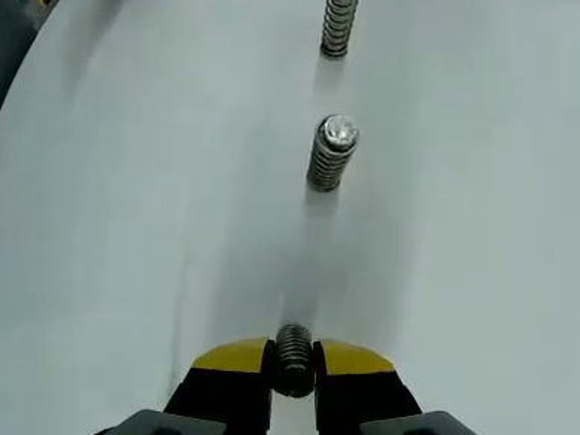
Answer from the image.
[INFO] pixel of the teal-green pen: no teal-green pen visible
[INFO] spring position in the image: [295, 359]
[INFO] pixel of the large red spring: no large red spring in this image
